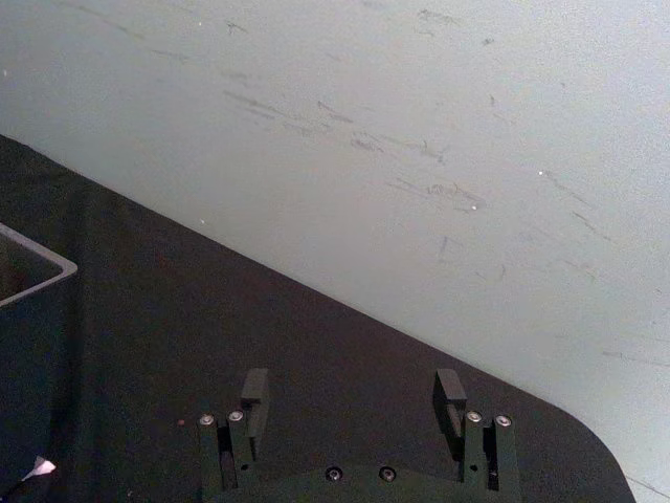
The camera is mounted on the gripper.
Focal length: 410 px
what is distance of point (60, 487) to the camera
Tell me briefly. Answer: From the lens, point (60, 487) is about 21.7 cm away.
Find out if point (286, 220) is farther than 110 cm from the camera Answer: nope
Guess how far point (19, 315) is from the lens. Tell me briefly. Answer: The z-distance from the camera to point (19, 315) is 14.7 cm.
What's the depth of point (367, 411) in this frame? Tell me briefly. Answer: Looking through the camera, point (367, 411) is about 33.9 cm away.
